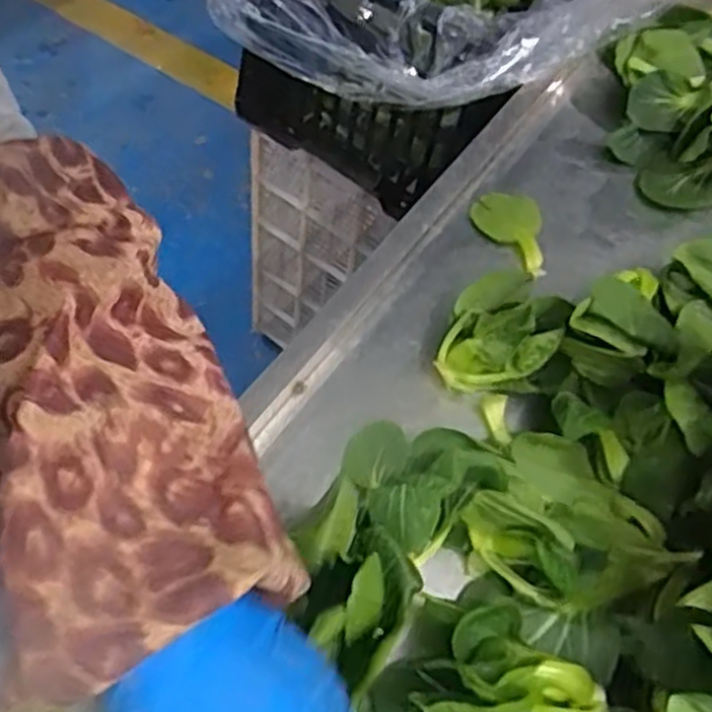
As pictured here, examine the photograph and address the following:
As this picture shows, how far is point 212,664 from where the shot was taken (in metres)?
0.248

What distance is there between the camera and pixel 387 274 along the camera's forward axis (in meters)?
0.539

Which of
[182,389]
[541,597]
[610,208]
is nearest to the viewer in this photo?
[182,389]

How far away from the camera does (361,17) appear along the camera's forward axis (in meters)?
0.672

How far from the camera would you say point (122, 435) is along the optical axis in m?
0.263

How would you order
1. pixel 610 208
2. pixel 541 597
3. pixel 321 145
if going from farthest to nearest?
pixel 321 145 → pixel 610 208 → pixel 541 597

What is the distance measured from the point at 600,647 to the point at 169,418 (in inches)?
10.85

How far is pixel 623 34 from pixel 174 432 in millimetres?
599

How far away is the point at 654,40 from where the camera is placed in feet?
2.221

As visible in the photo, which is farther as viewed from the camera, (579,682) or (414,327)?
(414,327)

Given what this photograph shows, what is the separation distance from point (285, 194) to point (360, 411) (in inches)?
25.68

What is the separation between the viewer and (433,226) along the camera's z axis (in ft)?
1.905

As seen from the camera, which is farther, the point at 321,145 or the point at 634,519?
the point at 321,145

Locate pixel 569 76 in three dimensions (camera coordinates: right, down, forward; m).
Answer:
(0.189, -0.252, 0.691)

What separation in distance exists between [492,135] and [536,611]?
1.161 ft

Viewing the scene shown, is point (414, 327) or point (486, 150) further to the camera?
point (486, 150)

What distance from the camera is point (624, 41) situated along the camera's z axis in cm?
67.1

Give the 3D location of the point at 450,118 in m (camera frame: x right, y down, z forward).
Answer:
(0.109, -0.282, 0.895)

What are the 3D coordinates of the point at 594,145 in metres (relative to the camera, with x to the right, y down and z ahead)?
(0.195, -0.177, 0.651)

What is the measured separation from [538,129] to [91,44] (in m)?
1.617

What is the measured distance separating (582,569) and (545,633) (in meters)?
0.039

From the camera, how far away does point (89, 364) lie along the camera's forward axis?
279 mm

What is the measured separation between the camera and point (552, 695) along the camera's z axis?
402 mm
